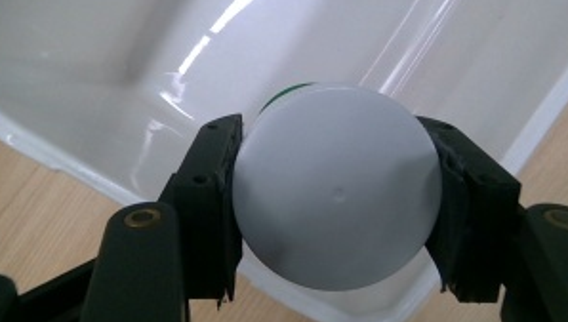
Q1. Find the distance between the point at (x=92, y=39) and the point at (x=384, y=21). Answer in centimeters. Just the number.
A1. 16.7

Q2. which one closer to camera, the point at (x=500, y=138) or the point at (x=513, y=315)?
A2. point at (x=513, y=315)

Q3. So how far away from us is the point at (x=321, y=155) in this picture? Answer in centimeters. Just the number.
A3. 8.7

